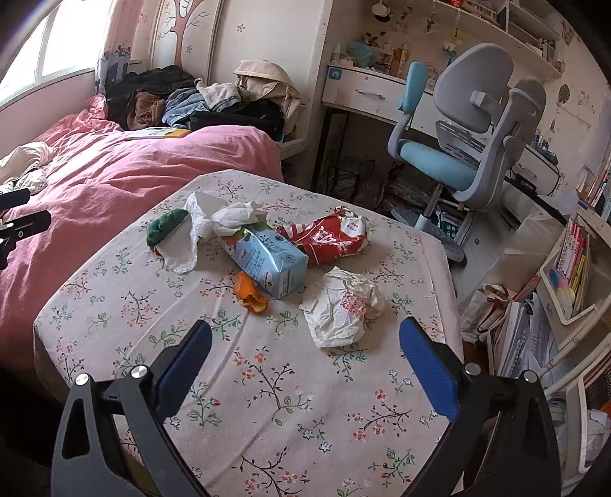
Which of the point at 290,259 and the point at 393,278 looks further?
the point at 393,278

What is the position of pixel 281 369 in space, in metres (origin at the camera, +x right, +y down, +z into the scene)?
(-0.022, 0.100, 0.192)

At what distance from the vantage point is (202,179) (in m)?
0.421

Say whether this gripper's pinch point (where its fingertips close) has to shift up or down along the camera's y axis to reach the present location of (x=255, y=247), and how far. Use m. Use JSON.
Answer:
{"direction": "up", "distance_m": 0.047}

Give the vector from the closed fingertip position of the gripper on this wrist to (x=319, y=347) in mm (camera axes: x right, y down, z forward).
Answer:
(12, 49, 81)

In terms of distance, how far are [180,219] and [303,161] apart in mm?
927

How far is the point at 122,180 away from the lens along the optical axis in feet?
1.076

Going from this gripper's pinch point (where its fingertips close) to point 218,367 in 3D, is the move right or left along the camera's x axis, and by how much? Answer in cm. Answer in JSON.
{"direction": "left", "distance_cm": 7.8}

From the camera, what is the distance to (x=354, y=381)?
0.191 m

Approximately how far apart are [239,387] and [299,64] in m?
1.129

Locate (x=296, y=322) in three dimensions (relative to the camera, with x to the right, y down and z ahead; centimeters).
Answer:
(-1.0, 6.8, 23.7)

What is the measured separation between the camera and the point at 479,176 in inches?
18.08

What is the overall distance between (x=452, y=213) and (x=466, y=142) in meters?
0.735

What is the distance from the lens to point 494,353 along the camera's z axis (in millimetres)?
536

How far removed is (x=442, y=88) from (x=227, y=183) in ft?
2.025

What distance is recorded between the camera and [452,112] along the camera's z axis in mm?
457

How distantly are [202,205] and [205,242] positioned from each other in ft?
0.186

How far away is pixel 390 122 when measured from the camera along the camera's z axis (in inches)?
32.89

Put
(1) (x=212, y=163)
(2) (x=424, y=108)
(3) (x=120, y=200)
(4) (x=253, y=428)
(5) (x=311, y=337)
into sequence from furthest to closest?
(2) (x=424, y=108) → (1) (x=212, y=163) → (3) (x=120, y=200) → (5) (x=311, y=337) → (4) (x=253, y=428)

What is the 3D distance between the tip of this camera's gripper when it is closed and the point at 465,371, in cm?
8.8

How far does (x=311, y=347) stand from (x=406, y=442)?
13.3 cm

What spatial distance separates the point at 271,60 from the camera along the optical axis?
2.625 ft

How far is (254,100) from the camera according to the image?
79.9 centimetres

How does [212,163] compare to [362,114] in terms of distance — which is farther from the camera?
[362,114]

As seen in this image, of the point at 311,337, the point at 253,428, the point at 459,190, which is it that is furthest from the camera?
the point at 459,190

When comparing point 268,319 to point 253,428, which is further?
point 268,319

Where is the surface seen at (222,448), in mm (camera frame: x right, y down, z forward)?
(-63, 144, 125)
